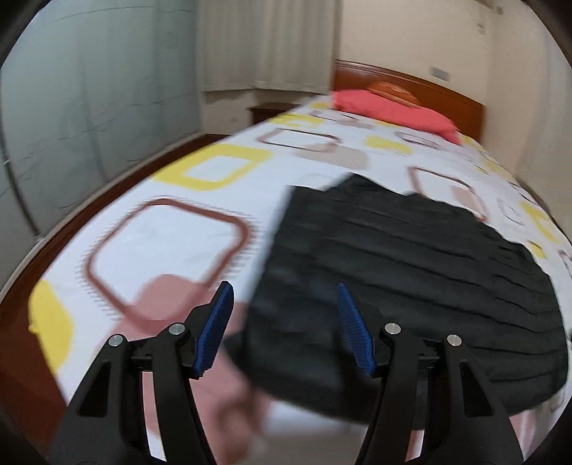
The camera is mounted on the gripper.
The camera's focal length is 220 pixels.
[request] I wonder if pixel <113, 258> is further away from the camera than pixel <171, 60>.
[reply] No
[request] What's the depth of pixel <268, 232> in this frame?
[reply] Approximately 0.309 meters
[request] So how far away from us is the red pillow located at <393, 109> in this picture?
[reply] Approximately 1.096 meters
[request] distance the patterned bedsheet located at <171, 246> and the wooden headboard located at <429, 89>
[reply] Approximately 1.967 meters
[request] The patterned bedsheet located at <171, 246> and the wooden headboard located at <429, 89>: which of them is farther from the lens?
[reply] The wooden headboard
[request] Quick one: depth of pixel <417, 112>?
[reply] Approximately 1.052 meters
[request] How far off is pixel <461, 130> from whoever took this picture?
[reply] Approximately 1.235 meters
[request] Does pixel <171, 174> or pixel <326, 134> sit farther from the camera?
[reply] Pixel <326, 134>
